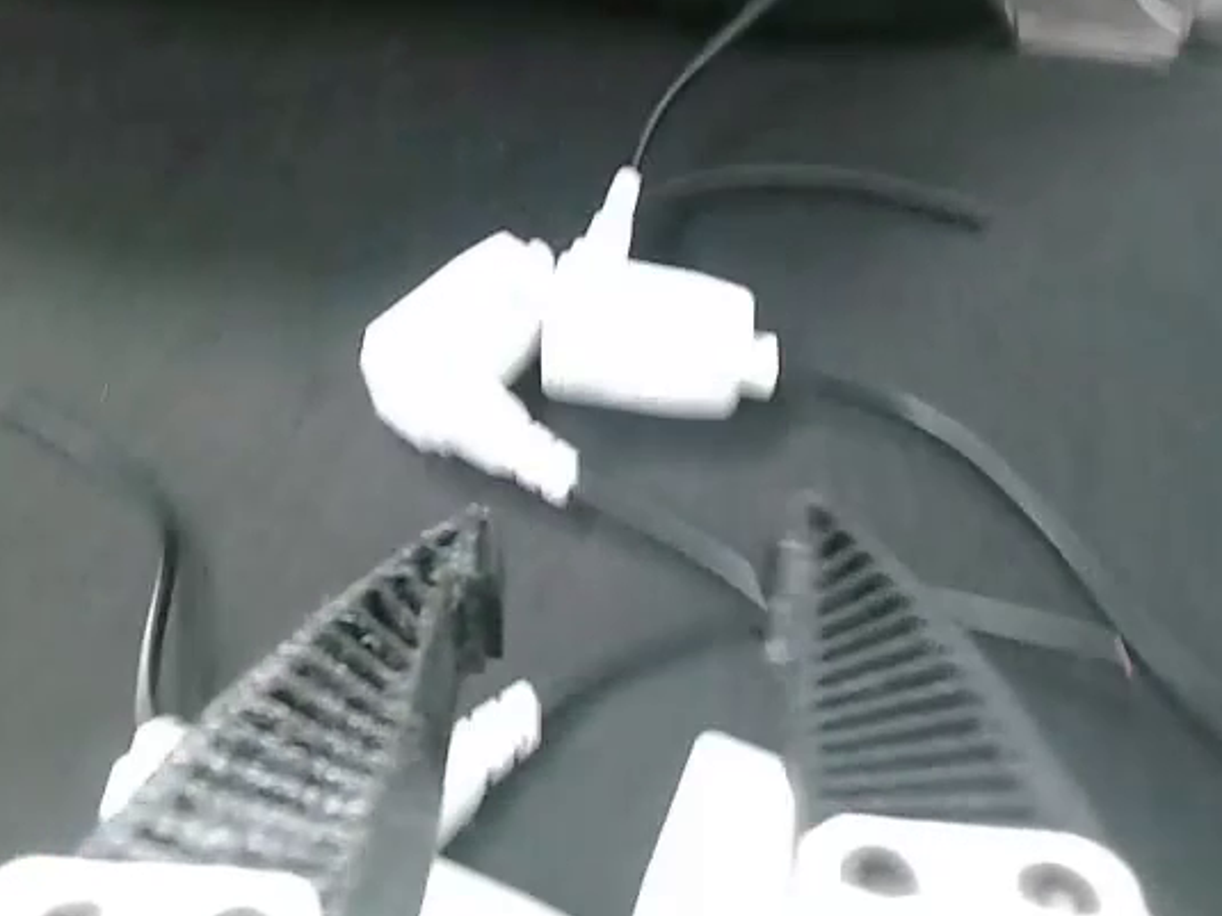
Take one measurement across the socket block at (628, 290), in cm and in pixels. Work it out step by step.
Real span ≈ 5.0 cm
Endpoints: (556, 278), (754, 311)
Span in the image = √((754 - 556)² + (311 - 278)²) = 201 px
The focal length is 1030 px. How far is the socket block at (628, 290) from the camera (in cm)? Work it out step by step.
Depth = focal length × real span / span in the image = 1030 × 5.0 / 201 = 25.6 cm
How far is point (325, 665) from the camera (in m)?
0.10
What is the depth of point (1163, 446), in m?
0.24
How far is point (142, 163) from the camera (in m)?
0.33
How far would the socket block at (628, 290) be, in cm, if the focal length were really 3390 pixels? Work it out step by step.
Depth = focal length × real span / span in the image = 3390 × 5.0 / 201 = 84.3 cm
